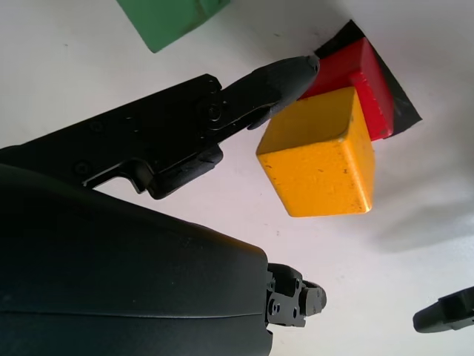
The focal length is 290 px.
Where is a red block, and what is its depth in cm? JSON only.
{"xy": [352, 67], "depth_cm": 15.5}
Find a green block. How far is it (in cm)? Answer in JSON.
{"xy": [160, 21], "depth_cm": 16.3}
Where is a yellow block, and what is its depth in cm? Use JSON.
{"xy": [315, 152], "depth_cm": 13.2}
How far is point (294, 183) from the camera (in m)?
0.15
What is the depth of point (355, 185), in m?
0.14
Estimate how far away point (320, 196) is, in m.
0.15
